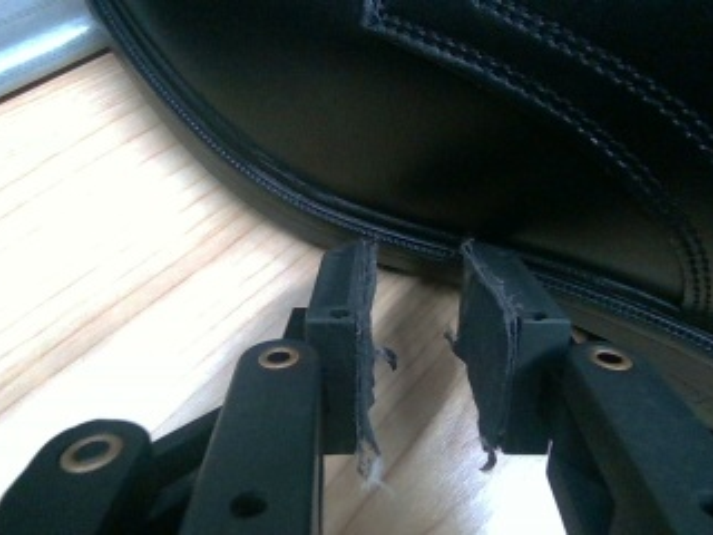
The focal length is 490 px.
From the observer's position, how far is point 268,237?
0.133 meters

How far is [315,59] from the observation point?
0.098 m

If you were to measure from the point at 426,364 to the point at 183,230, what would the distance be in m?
0.074

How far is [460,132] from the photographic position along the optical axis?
96 mm

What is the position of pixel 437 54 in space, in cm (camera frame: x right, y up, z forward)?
(1.5, 3.9, 8.7)

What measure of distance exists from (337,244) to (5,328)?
0.268ft

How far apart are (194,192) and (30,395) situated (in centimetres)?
6.3

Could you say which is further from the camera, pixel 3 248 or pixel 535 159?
pixel 3 248

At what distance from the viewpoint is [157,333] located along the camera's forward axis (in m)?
0.119

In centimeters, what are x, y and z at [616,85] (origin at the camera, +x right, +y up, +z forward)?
(4.3, 3.0, 7.8)

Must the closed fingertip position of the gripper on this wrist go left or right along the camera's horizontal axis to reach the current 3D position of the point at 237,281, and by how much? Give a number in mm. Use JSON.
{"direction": "left", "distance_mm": 44}

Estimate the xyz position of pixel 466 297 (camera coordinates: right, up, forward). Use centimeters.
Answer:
(2.1, -0.6, 9.3)

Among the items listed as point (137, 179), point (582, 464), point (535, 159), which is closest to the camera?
point (582, 464)

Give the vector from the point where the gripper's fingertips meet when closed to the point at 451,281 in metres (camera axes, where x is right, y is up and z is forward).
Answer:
(0.011, 0.004, 0.010)

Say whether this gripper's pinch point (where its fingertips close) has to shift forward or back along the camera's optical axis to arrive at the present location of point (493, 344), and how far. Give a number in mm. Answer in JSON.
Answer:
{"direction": "back", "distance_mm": 32}

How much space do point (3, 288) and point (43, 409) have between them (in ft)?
0.110

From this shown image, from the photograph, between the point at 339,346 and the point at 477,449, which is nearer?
the point at 339,346

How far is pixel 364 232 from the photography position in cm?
10.2

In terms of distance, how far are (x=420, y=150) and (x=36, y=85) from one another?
0.125m

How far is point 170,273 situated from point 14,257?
0.129ft

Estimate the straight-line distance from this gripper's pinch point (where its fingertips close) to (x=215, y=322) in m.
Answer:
0.049

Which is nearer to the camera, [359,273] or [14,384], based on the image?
[359,273]

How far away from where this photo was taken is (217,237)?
0.132 m

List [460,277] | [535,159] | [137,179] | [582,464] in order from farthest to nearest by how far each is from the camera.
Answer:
[137,179] > [460,277] > [535,159] > [582,464]

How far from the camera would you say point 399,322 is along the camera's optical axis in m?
0.124

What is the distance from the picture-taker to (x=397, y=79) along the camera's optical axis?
0.306 feet

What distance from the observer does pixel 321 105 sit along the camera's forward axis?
0.105 m
